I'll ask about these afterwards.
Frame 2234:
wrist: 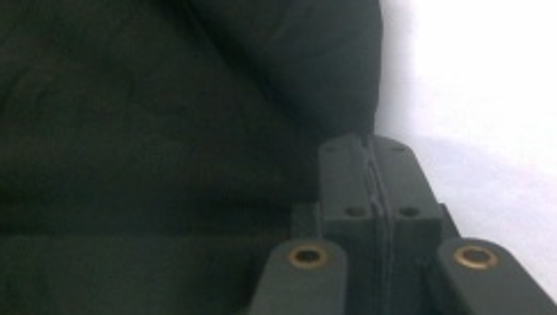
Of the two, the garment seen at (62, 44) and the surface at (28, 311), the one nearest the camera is the surface at (28, 311).
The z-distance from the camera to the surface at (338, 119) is 138 mm.
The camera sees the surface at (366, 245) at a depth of 78 mm.
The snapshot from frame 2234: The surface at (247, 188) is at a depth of 138 mm.
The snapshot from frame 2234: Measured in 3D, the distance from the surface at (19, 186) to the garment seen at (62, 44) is 58 mm.
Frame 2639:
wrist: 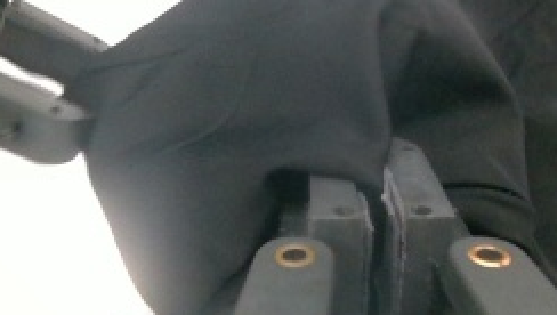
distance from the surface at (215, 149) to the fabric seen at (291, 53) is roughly 27 mm
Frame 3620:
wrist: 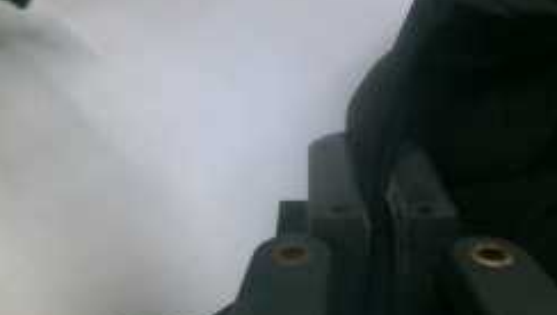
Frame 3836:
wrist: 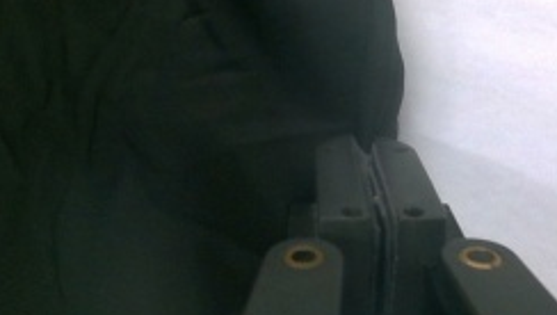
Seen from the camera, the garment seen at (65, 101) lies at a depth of 164 mm.
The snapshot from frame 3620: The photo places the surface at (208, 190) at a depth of 134 mm.
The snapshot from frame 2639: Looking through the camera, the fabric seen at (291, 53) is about 111 mm away.
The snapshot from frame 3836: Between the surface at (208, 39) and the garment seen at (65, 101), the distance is 52 mm.
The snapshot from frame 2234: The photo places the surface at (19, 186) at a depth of 157 mm.
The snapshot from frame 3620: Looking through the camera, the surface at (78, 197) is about 139 mm away.
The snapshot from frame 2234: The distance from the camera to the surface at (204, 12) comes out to 174 mm.
